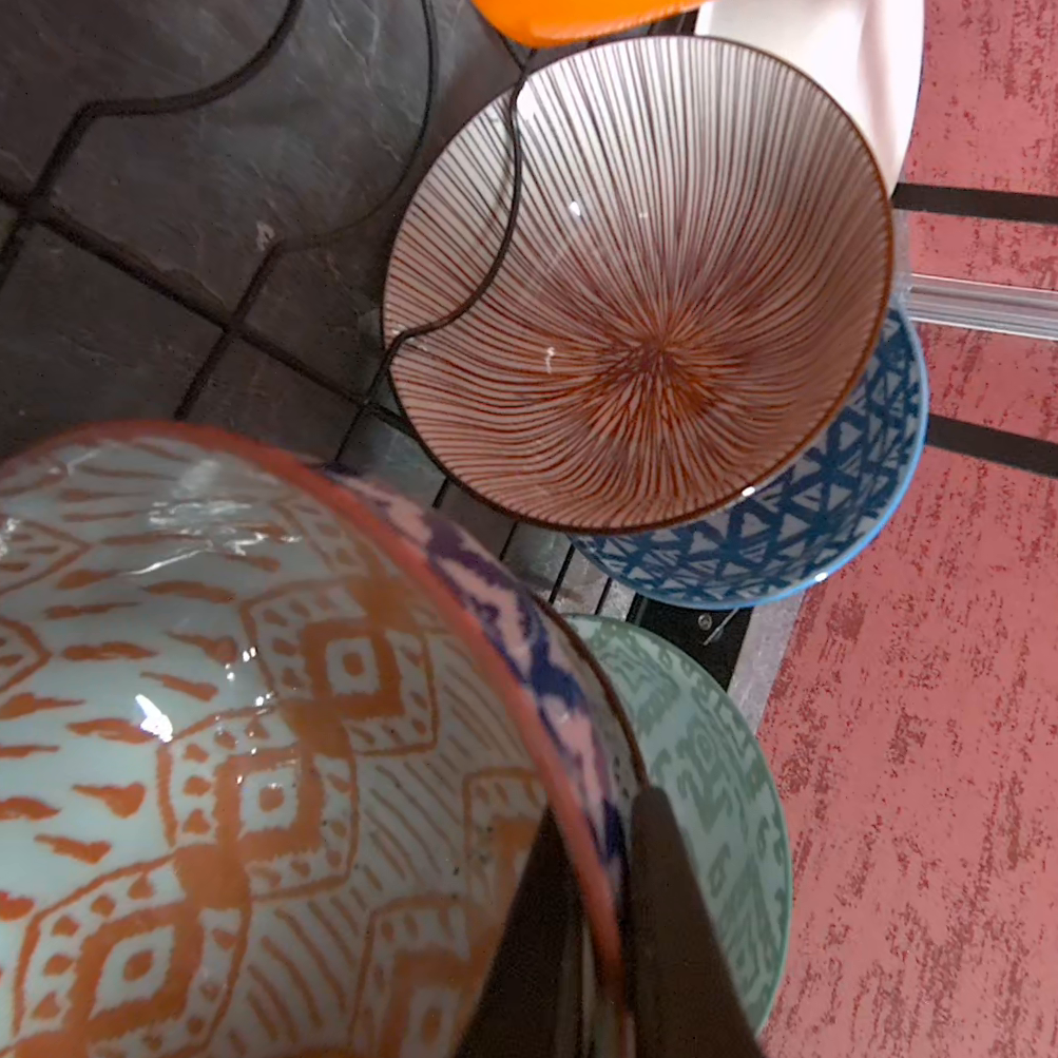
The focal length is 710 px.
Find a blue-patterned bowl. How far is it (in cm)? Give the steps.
Pixel: (820, 513)
Endpoints: (645, 598), (928, 387)
Span in the image = √((928 − 645)² + (598 − 387)²) = 353 px
Actual span ≈ 9.3 cm
Depth = focal length × actual span ÷ span in the image = 710 × 9.3 ÷ 353 = 18.7 cm
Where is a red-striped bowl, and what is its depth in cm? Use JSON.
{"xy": [635, 283], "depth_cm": 20.0}
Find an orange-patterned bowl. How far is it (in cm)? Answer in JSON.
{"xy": [208, 742], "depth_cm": 13.0}
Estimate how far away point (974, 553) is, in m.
0.661
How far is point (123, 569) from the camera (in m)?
0.113
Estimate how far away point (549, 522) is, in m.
0.140
